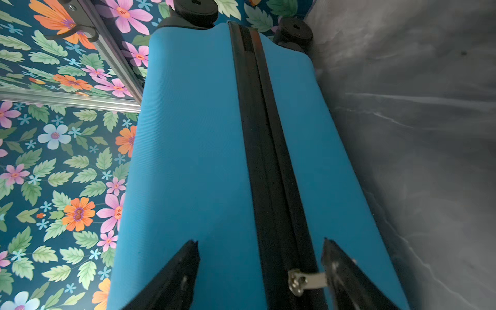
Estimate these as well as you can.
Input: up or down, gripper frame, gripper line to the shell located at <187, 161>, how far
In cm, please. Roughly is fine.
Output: up by 3 cm
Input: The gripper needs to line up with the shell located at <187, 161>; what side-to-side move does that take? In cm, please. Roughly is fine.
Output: left by 5 cm
